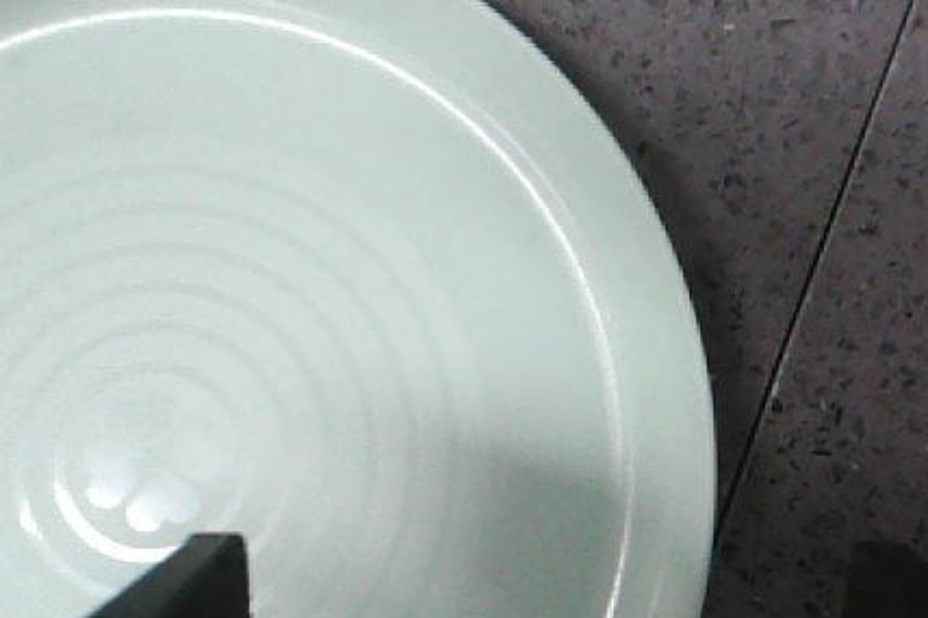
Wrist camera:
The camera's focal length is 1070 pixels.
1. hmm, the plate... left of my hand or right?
left
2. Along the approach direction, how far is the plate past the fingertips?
About 7.1 centimeters.
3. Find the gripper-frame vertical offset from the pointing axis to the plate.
Move 2.3 centimeters up.
